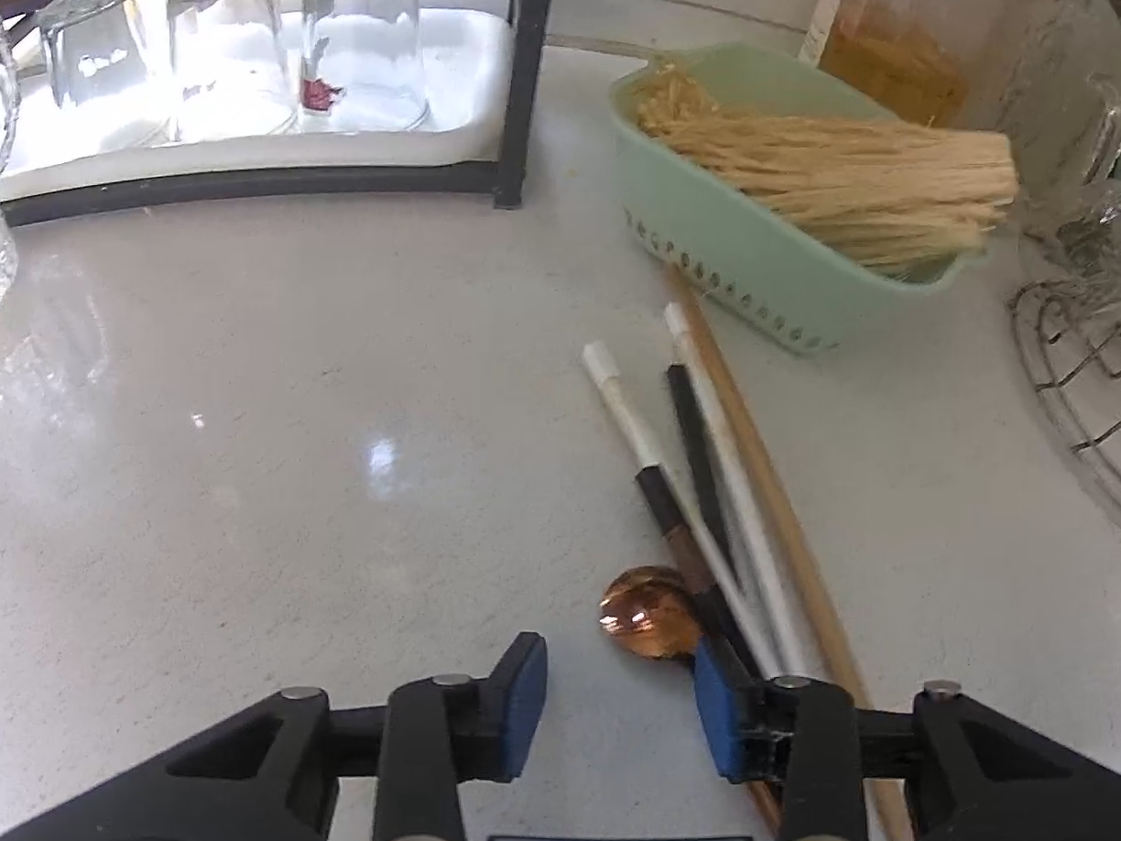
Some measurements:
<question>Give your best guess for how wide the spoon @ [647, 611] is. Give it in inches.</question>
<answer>1.0 in</answer>
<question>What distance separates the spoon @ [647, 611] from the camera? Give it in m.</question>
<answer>0.177 m</answer>
